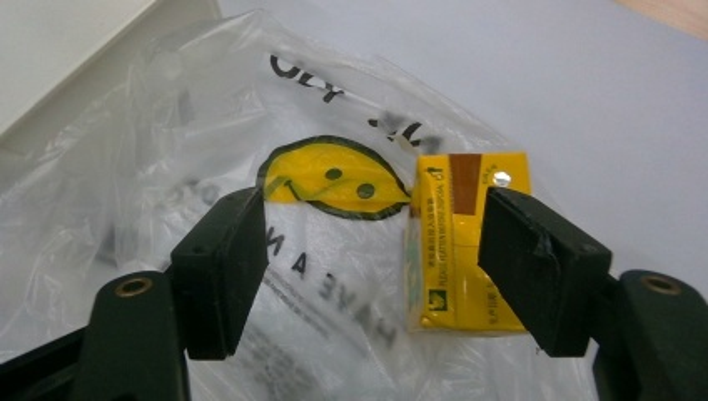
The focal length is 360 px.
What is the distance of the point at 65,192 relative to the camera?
0.201 metres

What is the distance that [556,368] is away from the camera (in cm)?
19.5

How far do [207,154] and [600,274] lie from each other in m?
0.242

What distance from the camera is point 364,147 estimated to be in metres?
0.254

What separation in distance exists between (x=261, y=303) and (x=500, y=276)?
17.1 cm

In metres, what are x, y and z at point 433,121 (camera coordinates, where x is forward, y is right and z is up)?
(0.205, 0.045, 0.045)

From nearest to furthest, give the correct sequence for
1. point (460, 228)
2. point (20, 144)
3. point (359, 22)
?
point (460, 228) < point (20, 144) < point (359, 22)

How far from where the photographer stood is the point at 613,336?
63 mm

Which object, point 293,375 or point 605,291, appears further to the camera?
point 293,375

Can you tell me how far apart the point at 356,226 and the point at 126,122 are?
16.0 centimetres

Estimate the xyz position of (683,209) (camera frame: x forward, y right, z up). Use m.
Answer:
(0.220, 0.202, -0.006)

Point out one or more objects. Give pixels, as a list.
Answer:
- crumpled clear plastic bag (167,167)

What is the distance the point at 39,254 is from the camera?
19.2 cm

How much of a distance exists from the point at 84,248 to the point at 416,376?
20.5 cm

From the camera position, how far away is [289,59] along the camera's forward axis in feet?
0.888

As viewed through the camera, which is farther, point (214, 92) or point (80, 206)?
point (214, 92)

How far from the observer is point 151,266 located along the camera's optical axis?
0.239 m

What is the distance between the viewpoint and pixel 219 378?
0.692 feet
